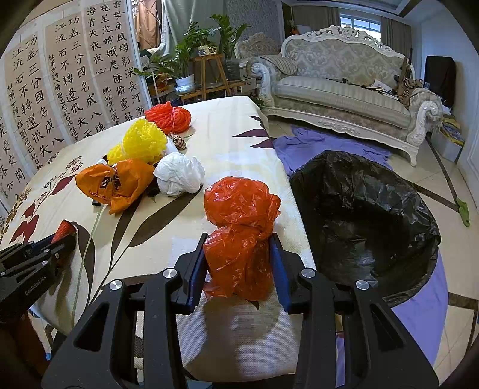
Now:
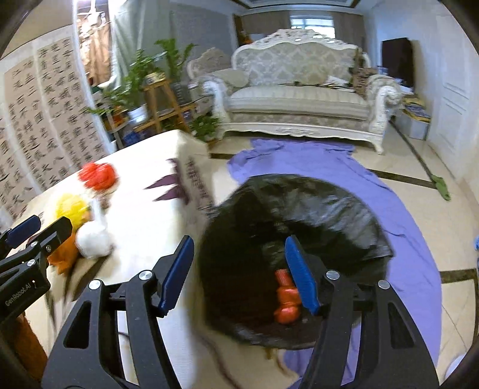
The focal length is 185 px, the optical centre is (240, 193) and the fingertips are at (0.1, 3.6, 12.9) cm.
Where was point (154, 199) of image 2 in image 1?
[250, 145]
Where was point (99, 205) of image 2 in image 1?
[174, 145]
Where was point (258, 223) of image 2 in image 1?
[322, 197]
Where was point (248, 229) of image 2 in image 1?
[316, 200]
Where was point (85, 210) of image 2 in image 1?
[165, 142]
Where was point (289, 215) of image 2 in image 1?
[356, 193]
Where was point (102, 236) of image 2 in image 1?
[196, 167]
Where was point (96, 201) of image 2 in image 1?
[170, 141]
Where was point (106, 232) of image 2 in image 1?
[200, 165]
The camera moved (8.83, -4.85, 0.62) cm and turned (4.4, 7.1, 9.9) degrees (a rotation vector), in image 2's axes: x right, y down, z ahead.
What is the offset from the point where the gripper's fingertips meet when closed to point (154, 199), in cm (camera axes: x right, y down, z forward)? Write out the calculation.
Same point in image 1: (250, 145)
Lens distortion: too large to triangulate
Depth by eye ≈ 22.7 cm
Right of the camera ≈ -11.4 cm
Down from the camera ≈ 0.8 cm
Offset = (right, down, depth) - fingertips = (-11.4, 0.8, 22.7) - (0.1, 3.6, 12.9) = (-11.5, -2.8, 9.8) cm
Between the fingers? no
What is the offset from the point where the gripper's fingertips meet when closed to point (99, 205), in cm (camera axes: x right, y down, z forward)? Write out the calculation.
Same point in image 1: (174, 145)
Lens distortion: too large to triangulate
Depth by eye ≈ 22.0 cm
Right of the camera ≈ -21.3 cm
Down from the camera ≈ 1.9 cm
Offset = (right, down, depth) - fingertips = (-21.3, 1.9, 22.0) - (0.1, 3.6, 12.9) = (-21.4, -1.7, 9.1) cm
Between the fingers? no
